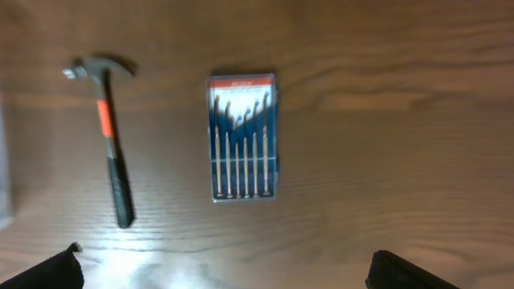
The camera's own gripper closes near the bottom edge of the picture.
<question>how much the gripper must go left-right, up-down and front-back for touching the hammer at [92, 68]?
Options: right by 13.2cm, down by 3.6cm, forward by 24.0cm | right by 13.2cm, up by 3.6cm, forward by 24.0cm | left by 13.2cm, down by 3.6cm, forward by 24.0cm | left by 13.2cm, up by 3.6cm, forward by 24.0cm</question>
<answer>left by 13.2cm, up by 3.6cm, forward by 24.0cm</answer>
